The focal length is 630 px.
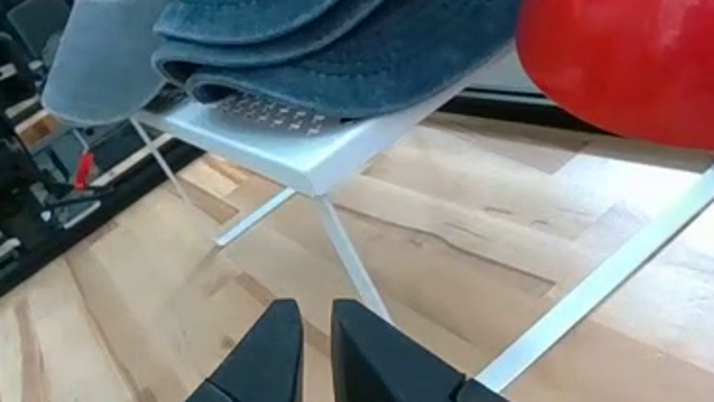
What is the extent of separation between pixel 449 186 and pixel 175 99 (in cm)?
21.4

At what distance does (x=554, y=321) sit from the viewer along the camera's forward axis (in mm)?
333

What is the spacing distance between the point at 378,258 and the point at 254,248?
0.432 feet

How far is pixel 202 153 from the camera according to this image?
0.76 m

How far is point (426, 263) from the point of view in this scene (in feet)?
1.36

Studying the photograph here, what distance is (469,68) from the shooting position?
242 mm

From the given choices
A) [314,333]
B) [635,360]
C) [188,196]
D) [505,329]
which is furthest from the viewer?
[188,196]

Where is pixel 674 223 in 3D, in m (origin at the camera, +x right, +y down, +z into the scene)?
(0.169, 0.012, 0.363)

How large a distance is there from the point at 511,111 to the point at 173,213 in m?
0.35

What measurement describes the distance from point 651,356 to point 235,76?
21.9cm

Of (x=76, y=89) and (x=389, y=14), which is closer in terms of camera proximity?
(x=389, y=14)

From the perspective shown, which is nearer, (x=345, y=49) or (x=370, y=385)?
(x=370, y=385)

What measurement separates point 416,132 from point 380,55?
1.111 ft

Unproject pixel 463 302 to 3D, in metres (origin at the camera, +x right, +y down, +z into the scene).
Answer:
(0.060, 0.059, 0.372)

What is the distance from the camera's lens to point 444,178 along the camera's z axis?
0.49 meters

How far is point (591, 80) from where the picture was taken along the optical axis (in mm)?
217

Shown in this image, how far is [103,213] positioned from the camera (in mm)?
718

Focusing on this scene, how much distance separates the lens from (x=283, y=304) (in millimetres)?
102

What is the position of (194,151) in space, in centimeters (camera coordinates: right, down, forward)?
(-20.3, -6.2, 76.2)

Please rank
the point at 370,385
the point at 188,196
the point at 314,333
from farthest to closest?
the point at 188,196
the point at 314,333
the point at 370,385

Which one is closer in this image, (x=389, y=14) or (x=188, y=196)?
(x=389, y=14)

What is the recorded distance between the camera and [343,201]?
523 mm

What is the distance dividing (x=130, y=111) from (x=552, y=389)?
0.27 meters
